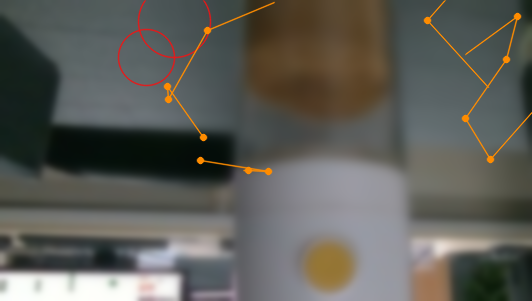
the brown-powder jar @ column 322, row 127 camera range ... 147 mm
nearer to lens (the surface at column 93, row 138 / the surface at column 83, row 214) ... the surface at column 93, row 138
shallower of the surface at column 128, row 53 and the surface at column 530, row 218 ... the surface at column 128, row 53
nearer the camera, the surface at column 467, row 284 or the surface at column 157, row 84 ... the surface at column 157, row 84
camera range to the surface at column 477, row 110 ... 306 mm
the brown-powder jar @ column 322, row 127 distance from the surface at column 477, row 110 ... 200 mm
